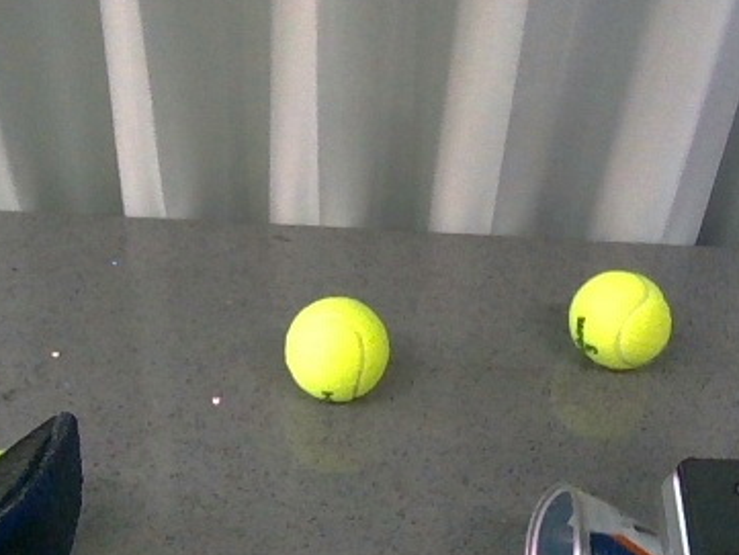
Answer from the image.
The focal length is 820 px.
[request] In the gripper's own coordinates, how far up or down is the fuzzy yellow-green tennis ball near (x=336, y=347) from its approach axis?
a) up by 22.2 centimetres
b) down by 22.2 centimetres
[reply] b)
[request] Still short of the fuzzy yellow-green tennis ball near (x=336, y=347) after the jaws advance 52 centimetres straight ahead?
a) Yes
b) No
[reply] b)
